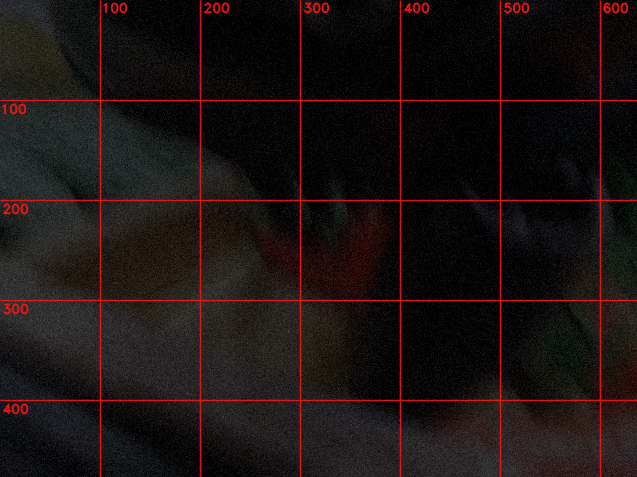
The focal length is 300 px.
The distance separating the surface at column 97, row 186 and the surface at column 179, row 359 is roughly 6.8 inches.
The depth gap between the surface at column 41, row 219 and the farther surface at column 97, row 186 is 1.3 inches.
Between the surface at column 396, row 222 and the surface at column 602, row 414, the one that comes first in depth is the surface at column 396, row 222.
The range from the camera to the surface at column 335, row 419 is 2.5 inches.
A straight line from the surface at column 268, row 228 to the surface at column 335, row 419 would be 5.5 inches long.
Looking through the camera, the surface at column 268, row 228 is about 7.4 inches away.
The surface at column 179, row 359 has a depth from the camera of 2.7 inches.
